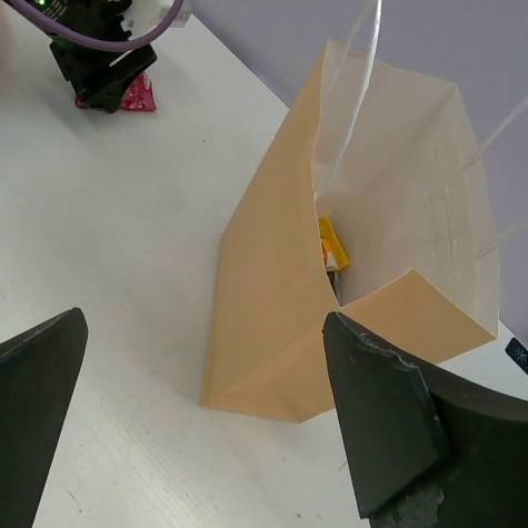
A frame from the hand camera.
How far laterally do the gripper fingers have to travel to be aligned with the bag located at (389,166)?
0.157 metres to the right
Let me know the depth of the bag located at (389,166).
0.396 metres
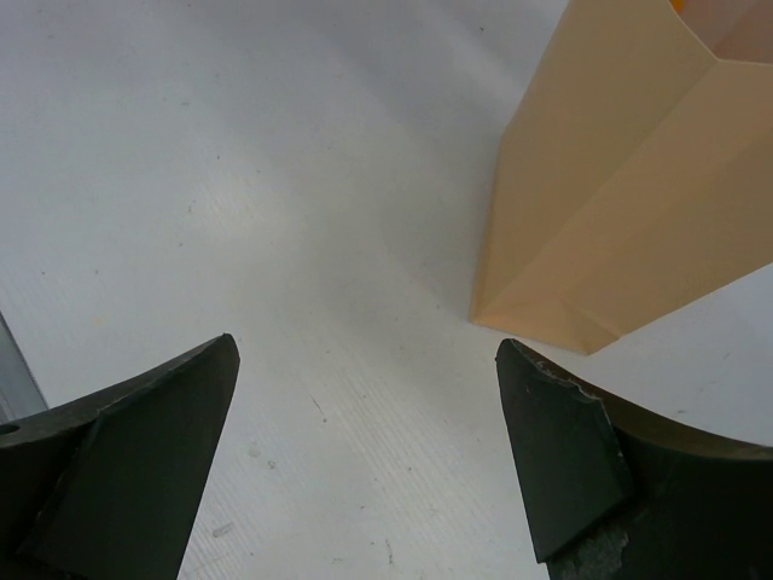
How far laterally do the gripper fingers have to travel to be aligned with the paper bag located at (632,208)?
0.124 metres to the right
Let me know the depth of the paper bag.
0.227 metres
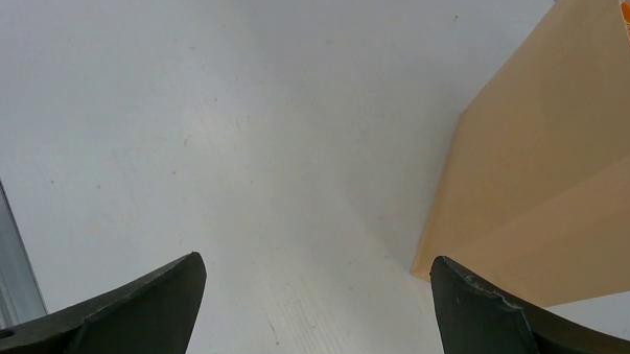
How far laterally do the gripper fingers have to travel to be aligned with the paper bag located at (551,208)?
0.127 metres to the right
Let me know the depth of the paper bag.
0.227 metres
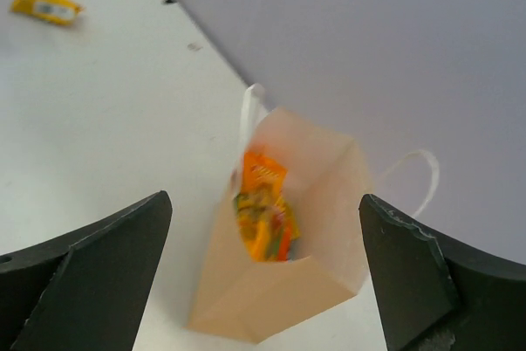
How far laterally do the gripper fingers have to travel to be aligned with the bag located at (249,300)?
0.026 metres to the left
Let me know the depth of the bag.
0.363 metres
